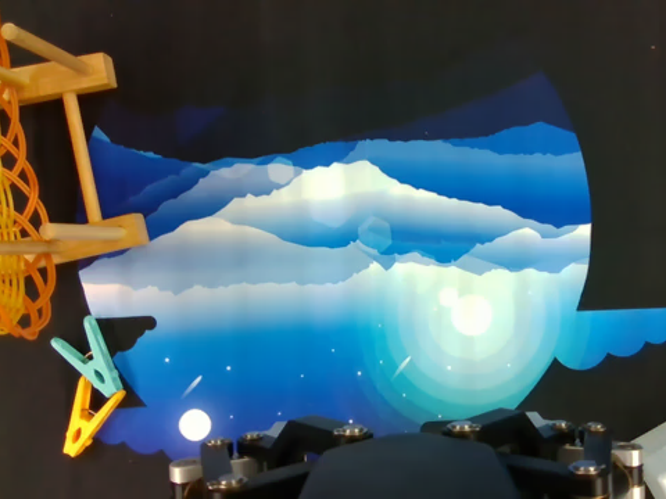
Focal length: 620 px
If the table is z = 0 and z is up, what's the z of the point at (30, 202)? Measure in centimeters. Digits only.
2.1
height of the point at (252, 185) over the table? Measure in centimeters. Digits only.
0.0
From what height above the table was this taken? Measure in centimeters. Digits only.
44.6
